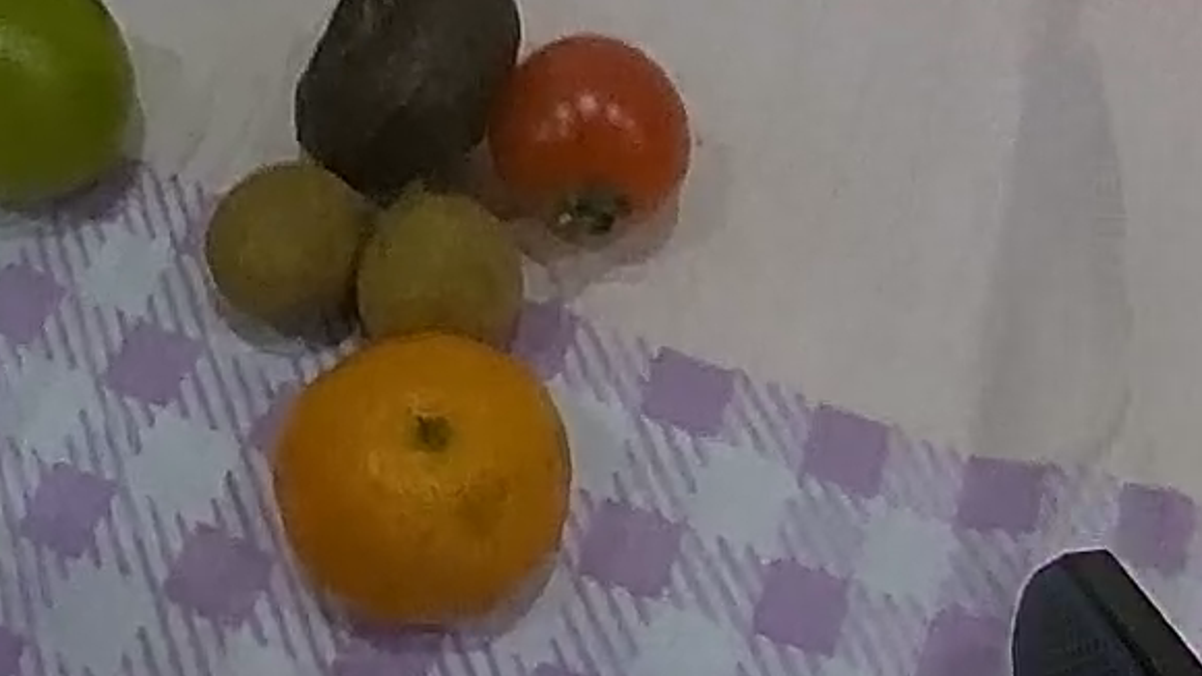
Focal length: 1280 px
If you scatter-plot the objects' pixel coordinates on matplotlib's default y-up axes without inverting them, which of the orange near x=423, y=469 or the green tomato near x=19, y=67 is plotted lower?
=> The green tomato
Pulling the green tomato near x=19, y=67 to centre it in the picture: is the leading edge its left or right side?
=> Right
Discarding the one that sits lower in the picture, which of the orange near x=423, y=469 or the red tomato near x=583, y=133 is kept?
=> The red tomato
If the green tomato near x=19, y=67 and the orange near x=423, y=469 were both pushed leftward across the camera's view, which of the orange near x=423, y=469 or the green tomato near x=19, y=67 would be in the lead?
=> The green tomato
